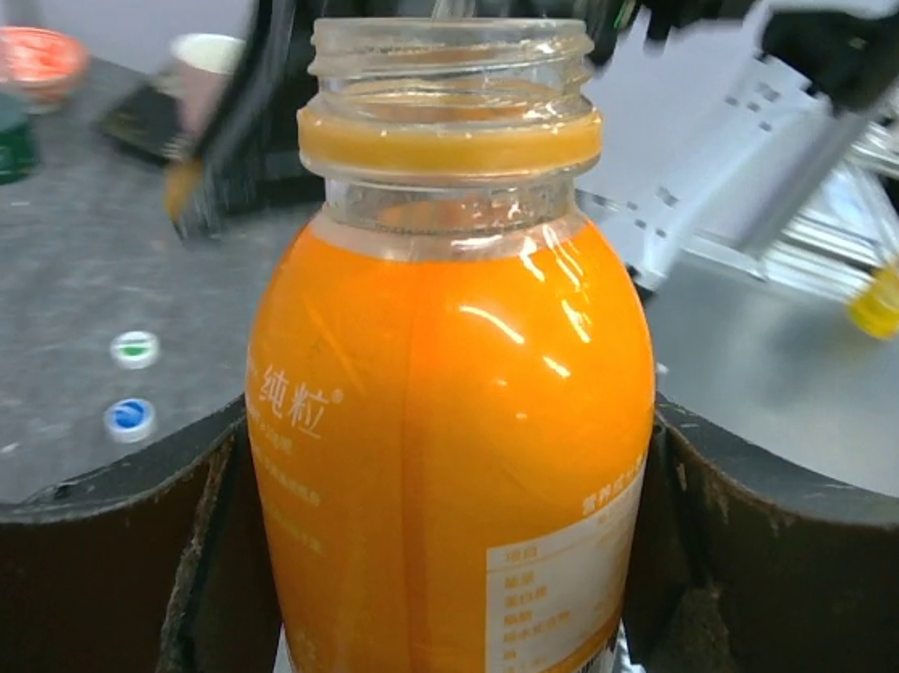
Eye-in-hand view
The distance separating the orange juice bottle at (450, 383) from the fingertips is 3.1 inches.
